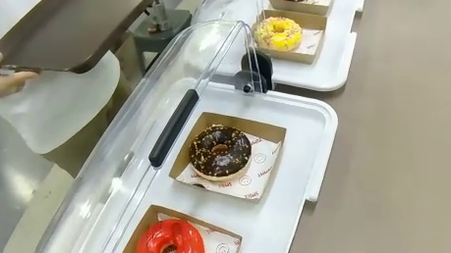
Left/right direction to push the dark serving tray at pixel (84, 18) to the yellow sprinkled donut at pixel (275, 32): right.
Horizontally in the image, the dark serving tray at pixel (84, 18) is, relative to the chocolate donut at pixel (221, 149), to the left.
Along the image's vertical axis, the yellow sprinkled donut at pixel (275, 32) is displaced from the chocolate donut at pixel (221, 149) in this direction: up.
